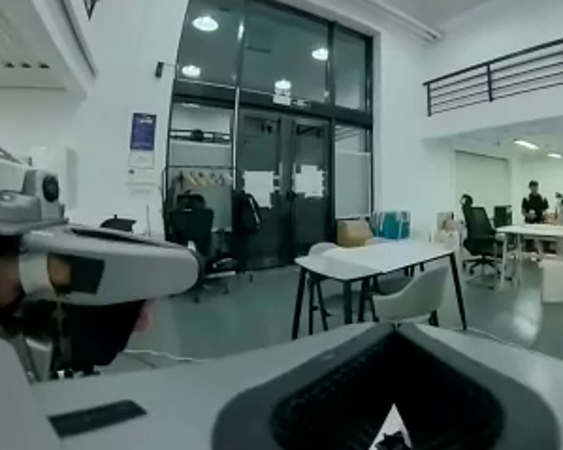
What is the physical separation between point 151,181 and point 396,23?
5.457 meters

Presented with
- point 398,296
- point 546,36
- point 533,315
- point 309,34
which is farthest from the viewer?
point 309,34

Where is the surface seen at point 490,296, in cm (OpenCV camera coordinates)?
(217.5, 87.7, 250.9)

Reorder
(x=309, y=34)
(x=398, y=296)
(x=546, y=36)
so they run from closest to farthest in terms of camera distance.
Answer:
(x=398, y=296), (x=546, y=36), (x=309, y=34)

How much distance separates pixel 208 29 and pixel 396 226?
14.300 ft

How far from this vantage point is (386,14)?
4.508 meters

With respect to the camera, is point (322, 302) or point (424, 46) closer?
point (322, 302)

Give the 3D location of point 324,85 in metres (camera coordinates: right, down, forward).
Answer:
(0.673, -2.589, 4.969)

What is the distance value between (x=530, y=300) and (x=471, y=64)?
455.9cm

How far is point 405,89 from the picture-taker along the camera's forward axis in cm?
508.5

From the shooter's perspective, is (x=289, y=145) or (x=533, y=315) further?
(x=289, y=145)

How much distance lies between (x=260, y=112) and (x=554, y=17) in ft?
17.107

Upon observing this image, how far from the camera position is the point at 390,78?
4939 mm

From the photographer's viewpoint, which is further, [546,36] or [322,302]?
[546,36]

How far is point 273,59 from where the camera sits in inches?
182.06

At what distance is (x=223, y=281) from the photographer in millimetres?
4197

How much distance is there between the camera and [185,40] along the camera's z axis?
4.119m

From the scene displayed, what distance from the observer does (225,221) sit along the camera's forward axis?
446.3 cm

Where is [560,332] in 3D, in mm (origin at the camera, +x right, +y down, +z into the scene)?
(2055, 977, 1475)

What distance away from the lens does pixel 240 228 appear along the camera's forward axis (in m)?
4.515

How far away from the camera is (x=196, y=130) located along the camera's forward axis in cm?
434.1

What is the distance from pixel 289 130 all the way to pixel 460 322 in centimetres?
390.6

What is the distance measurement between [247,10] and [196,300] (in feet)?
14.815
